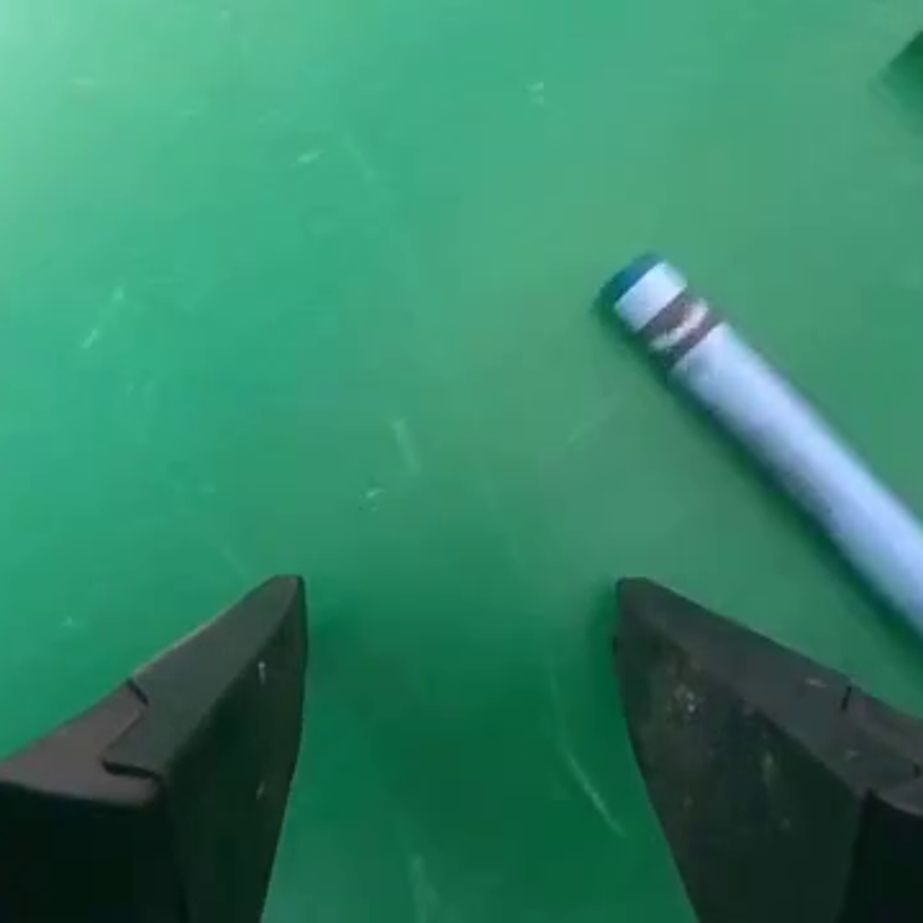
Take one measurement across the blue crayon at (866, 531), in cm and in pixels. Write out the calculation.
Real size ≈ 1.0 cm
Edges: (839, 558), (898, 501)
Size in pixels = √((898 - 839)² + (558 - 501)²) = 82 px
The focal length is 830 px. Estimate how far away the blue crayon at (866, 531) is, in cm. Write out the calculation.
Distance = focal length · real size / size in pixels = 830 · 1.0 / 82 = 10.1 cm
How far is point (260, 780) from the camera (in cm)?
8.0
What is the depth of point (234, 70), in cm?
12.5
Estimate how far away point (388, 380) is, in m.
0.118
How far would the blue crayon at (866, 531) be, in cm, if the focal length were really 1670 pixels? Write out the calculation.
Distance = focal length · real size / size in pixels = 1670 · 1.0 / 82 = 20.4 cm
